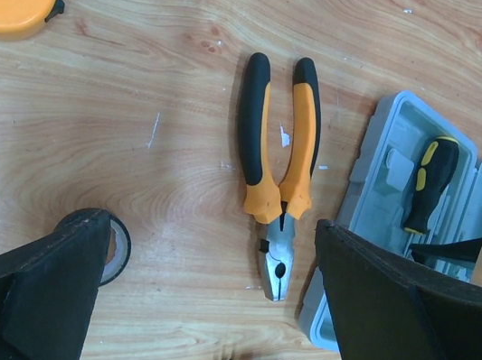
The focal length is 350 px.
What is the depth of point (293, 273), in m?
0.263
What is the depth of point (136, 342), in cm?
21.6
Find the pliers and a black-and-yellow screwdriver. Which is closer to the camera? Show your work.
Pliers: pixel (276, 207), depth: about 22.6 cm
Black-and-yellow screwdriver: pixel (437, 165), depth: about 28.2 cm
Comparison: 22.6 < 28.2
Answer: pliers
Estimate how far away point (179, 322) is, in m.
0.227
